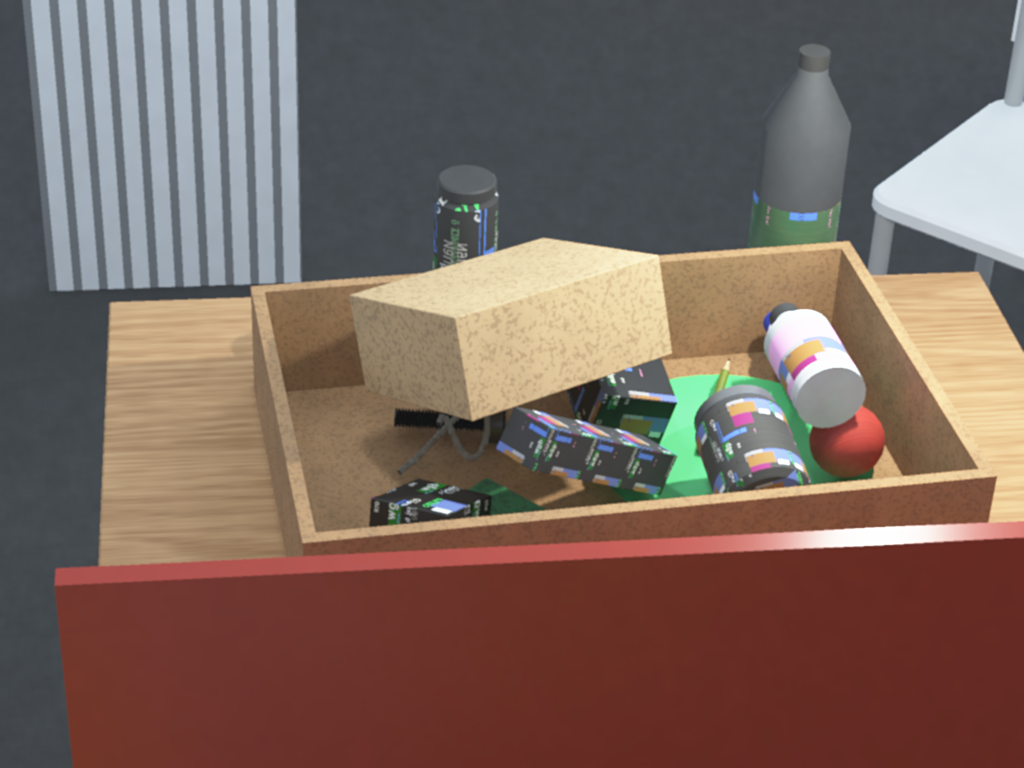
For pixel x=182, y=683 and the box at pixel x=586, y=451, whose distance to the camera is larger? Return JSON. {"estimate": "box at pixel x=586, y=451"}
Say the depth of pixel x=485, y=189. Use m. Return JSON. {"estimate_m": 2.27}
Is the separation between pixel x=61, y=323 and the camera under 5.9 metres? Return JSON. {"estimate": true}
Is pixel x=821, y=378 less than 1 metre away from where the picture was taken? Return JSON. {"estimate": false}
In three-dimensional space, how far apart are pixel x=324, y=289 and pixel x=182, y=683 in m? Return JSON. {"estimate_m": 0.56}
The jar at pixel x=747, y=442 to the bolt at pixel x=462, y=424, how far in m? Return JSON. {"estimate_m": 0.30}
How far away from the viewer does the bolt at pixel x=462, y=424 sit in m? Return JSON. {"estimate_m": 2.15}
